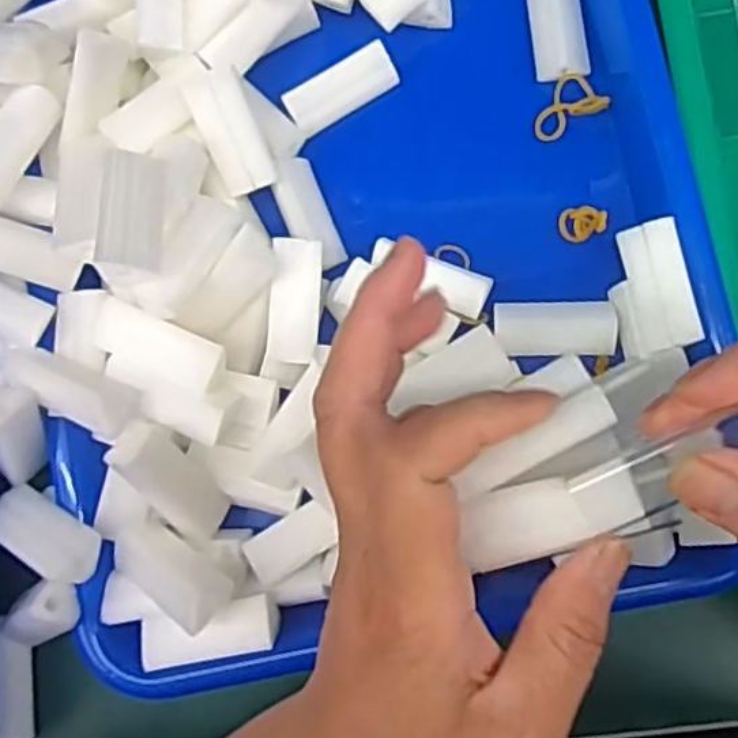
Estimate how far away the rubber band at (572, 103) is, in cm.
32.9
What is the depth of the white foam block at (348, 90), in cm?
33.3
